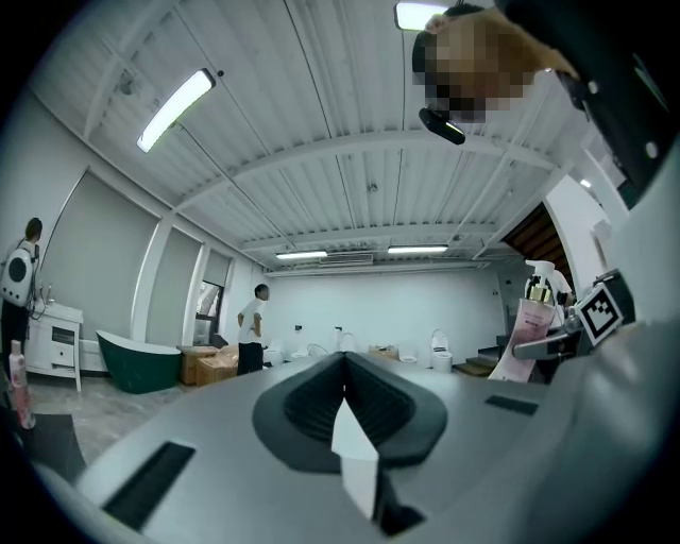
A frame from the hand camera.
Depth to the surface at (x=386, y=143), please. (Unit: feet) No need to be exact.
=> 4 feet.
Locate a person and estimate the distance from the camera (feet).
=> (x=252, y=327), 6 feet
